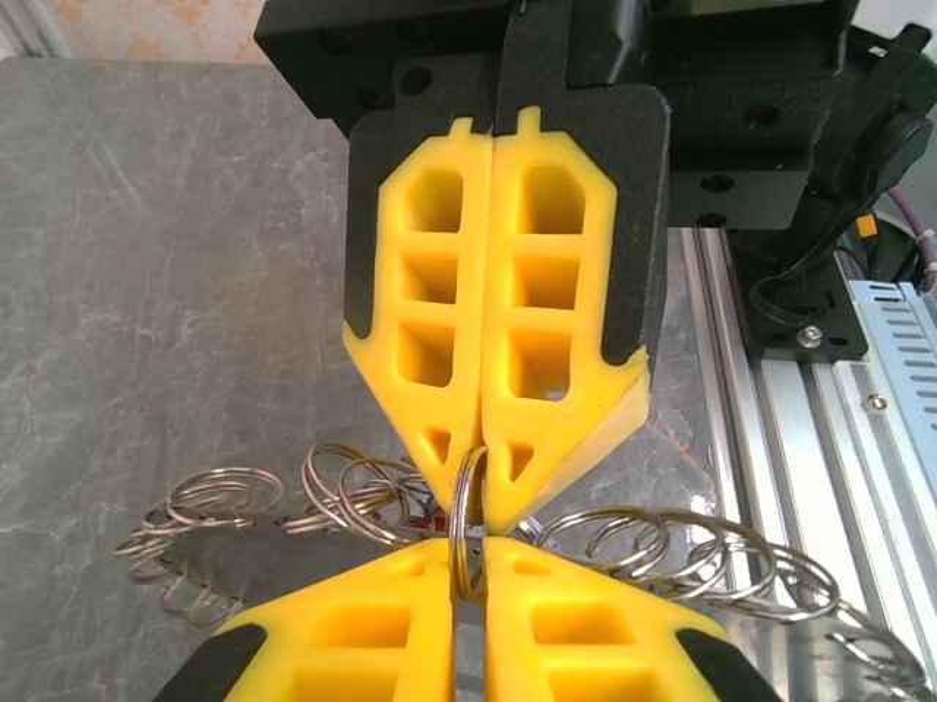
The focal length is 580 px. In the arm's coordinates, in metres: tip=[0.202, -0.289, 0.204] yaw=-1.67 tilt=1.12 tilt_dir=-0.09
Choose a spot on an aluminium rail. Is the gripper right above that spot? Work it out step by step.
Aluminium rail: at (819, 439)
Going straight down, the gripper lands at: (468, 565)
Gap right in the picture ≈ 0.192 m
Gap up in the picture ≈ 0.132 m
Picture right, in the arm's axes = (cos(yaw), sin(yaw)) = (cos(-1.67), sin(-1.67)) = (-0.099, -0.995)
Picture up, in the arm's axes = (-sin(yaw), cos(yaw)) = (0.995, -0.099)
Move = gap right × picture right + gap up × picture up = 0.192 × (-0.099, -0.995) + 0.132 × (0.995, -0.099) = (0.112, -0.204) m
Target = tip + move = (0.202, -0.289) + (0.112, -0.204) = (0.314, -0.493) m
Length of the move = √(0.112² + (-0.204)²) = 0.233 m
Lined up (within 0.02 m)? 0.233 ≥ 0.02, so no
